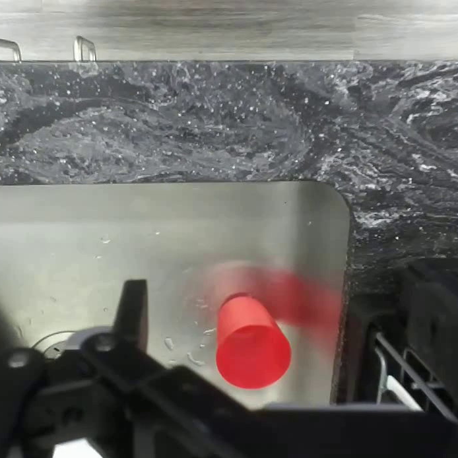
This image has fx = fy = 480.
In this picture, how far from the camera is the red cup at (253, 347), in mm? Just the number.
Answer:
484
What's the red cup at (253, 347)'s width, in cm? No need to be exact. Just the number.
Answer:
7
